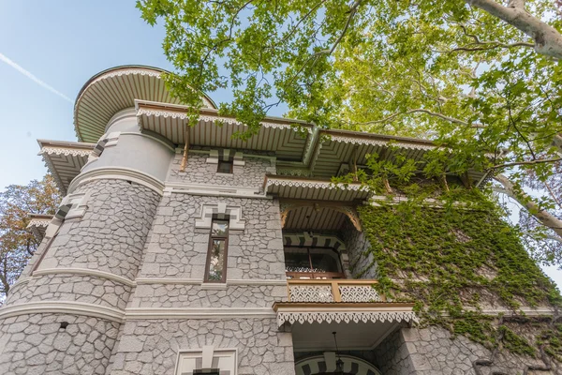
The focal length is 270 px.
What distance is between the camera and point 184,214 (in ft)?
24.6

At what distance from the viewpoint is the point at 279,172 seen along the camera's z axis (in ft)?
31.4

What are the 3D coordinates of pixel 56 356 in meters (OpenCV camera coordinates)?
(-3.86, 2.91, 4.69)

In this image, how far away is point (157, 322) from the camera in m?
5.61

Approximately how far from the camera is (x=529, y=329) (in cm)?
678

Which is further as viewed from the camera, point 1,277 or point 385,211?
point 1,277

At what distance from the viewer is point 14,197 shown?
13633 mm

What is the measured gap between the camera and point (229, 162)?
30.2 ft

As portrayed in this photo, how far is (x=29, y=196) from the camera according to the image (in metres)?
13.8

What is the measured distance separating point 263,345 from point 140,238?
388 centimetres

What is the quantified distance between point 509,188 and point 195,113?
1009 centimetres

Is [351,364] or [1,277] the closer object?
[351,364]

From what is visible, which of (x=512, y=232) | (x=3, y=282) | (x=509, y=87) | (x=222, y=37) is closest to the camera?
(x=509, y=87)

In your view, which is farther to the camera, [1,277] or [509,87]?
[1,277]

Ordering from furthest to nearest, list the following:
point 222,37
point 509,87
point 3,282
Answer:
point 3,282
point 222,37
point 509,87

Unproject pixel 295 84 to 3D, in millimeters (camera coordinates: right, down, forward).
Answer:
(406, -2871, 7637)

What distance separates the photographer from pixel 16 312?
5113 millimetres

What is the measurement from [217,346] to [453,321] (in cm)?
550

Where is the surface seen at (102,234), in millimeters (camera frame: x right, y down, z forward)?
(-4086, 1083, 6246)

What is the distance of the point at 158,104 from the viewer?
8.27 m

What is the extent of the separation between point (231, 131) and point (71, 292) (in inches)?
226

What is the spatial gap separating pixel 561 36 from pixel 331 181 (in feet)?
16.4

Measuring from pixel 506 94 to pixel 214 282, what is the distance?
6848mm
